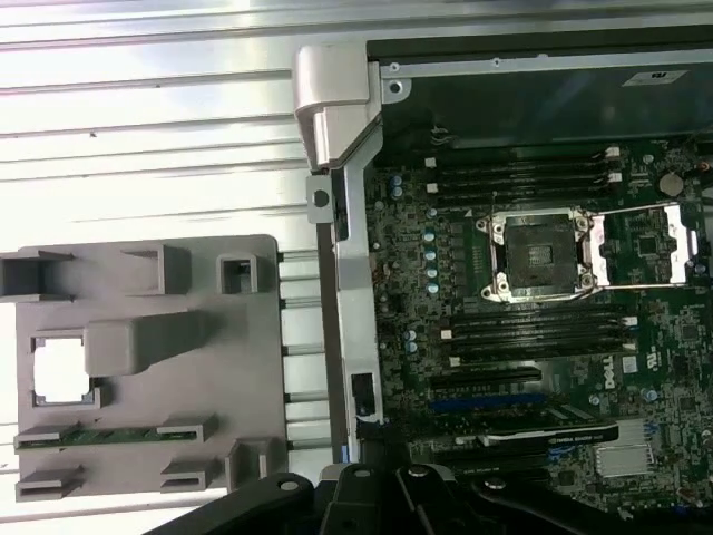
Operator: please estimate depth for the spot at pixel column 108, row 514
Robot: approximately 36.4 centimetres
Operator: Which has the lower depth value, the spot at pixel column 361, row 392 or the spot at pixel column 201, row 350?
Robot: the spot at pixel column 361, row 392
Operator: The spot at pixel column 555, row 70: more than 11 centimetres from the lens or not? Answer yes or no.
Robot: yes
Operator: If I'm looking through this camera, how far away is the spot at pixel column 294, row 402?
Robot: approximately 37.2 centimetres
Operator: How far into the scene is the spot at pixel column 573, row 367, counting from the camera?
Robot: approximately 36.0 centimetres
